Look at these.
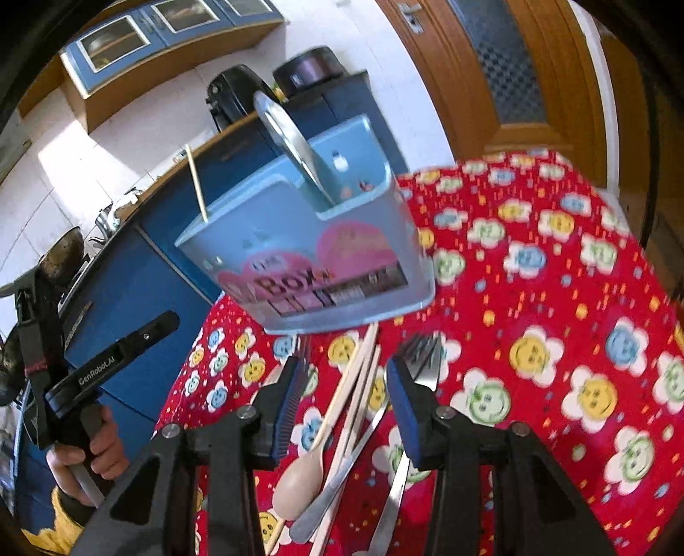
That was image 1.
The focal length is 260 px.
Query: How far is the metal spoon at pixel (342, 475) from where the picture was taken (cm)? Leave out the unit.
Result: 14.1
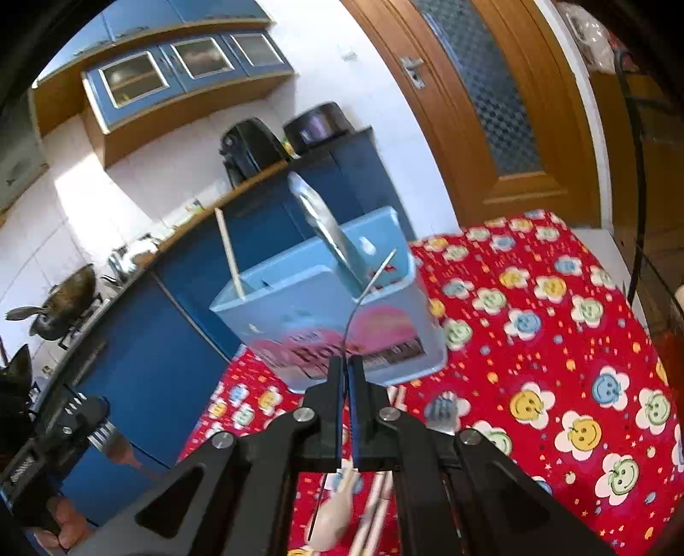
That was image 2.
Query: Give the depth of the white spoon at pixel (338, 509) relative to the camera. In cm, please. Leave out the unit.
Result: 15.5
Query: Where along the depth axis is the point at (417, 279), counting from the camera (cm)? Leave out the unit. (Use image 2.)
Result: 19.2
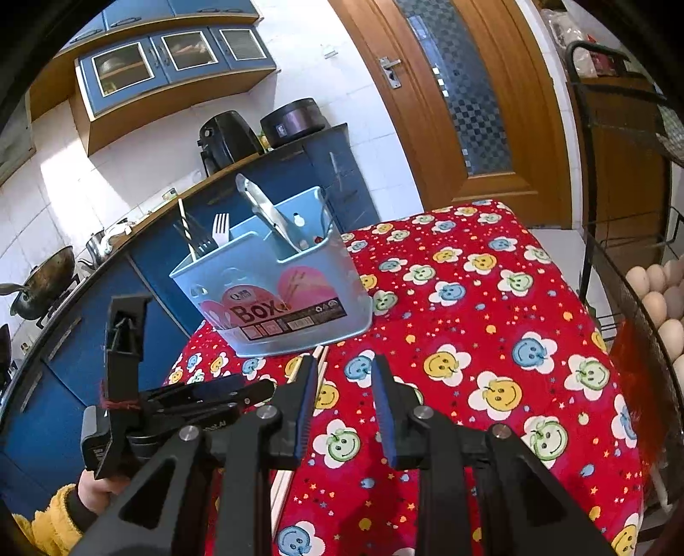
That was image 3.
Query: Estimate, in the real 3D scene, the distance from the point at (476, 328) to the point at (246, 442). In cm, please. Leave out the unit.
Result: 20.4
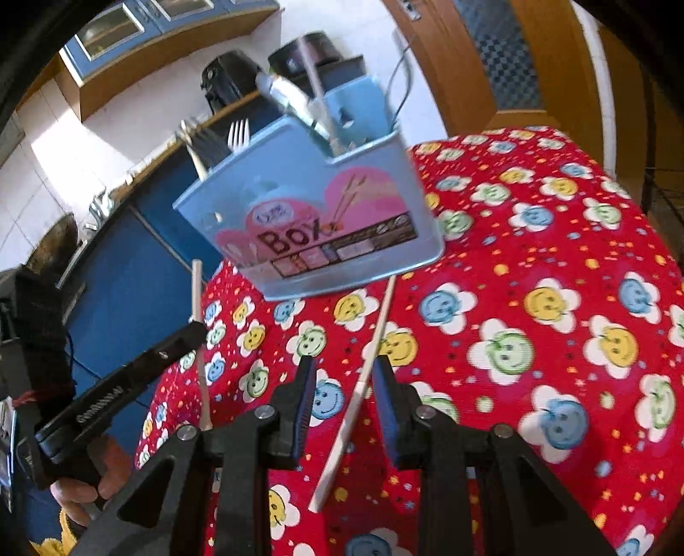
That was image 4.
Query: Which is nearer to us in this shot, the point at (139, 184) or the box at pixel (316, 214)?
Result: box at pixel (316, 214)
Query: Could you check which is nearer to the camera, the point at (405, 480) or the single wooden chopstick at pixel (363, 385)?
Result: point at (405, 480)
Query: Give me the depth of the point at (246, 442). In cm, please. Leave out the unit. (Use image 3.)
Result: 6.4
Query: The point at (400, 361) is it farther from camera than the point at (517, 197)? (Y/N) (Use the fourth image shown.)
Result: N
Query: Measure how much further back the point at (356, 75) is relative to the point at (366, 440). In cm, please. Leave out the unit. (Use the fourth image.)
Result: 81.5
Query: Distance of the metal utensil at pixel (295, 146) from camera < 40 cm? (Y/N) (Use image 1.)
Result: Y
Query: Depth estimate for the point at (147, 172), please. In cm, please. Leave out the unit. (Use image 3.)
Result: 87.7
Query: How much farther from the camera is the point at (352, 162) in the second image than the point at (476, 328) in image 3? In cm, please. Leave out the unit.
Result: 91.7
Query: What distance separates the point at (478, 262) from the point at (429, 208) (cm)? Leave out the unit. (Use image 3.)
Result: 122.7
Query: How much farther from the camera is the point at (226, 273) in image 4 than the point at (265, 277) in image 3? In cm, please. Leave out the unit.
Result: 15.0
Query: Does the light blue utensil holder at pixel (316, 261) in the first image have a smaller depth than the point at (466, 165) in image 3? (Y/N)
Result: Y
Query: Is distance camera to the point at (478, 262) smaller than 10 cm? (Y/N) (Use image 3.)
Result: N
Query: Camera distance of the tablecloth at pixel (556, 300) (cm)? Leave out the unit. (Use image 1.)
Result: 14.4
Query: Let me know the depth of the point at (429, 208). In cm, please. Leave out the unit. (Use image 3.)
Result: 135.7
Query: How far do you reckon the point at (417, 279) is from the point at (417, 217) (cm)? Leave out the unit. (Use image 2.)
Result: 143.6
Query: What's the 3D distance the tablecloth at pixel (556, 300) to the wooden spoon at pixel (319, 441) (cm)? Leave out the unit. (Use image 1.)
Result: 20.1
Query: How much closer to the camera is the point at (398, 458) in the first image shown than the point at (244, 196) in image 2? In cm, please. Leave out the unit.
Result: 58.3
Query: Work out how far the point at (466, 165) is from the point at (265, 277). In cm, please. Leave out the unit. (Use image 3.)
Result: 129.3
